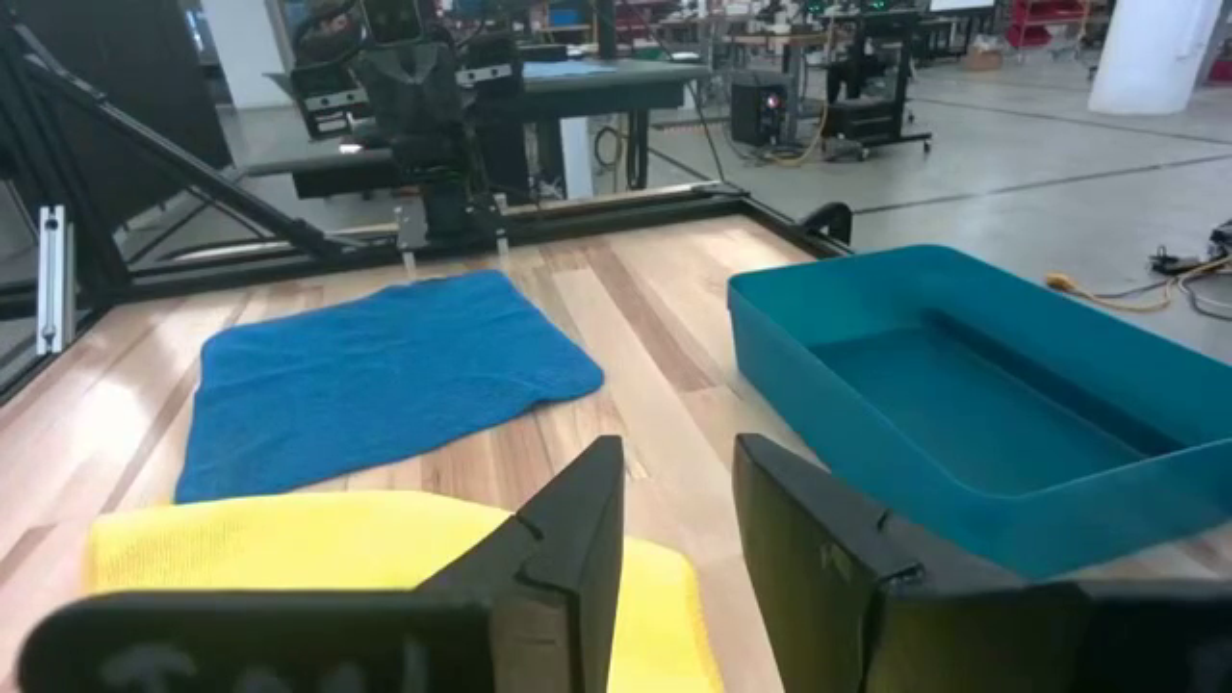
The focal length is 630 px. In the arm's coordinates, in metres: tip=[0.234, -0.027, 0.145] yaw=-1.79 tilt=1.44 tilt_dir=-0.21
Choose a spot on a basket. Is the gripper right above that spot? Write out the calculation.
Basket: pixel (961, 414)
Going straight down, the gripper lands: below the image
Offset right in the image ≈ 0.211 m
Offset up in the image ≈ 0.251 m
Image right, in the arm's axes = (cos(yaw), sin(yaw)) = (cos(-1.79), sin(-1.79)) = (-0.217, -0.976)
Image up, in the arm's axes = (-sin(yaw), cos(yaw)) = (0.976, -0.217)
Move = offset right × image right + offset up × image up = 0.211 × (-0.217, -0.976) + 0.251 × (0.976, -0.217) = (0.199, -0.260) m
Goal = tip + move = (0.234, -0.027) + (0.199, -0.260) = (0.433, -0.287) m
Length of the move = √(0.199² + (-0.260)²) = 0.327 m
Lined up (within 0.02 m)? 0.327 ≥ 0.02, so no
